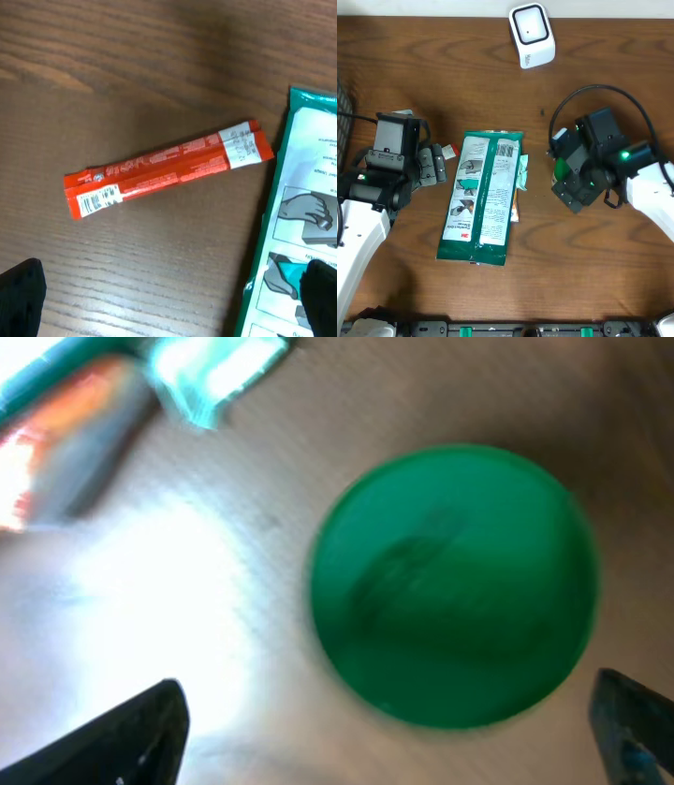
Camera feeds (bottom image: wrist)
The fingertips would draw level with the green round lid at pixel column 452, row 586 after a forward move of 2 cm.
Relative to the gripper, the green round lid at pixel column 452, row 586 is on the right.
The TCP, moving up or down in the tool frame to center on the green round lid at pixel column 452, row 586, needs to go 2 cm up.
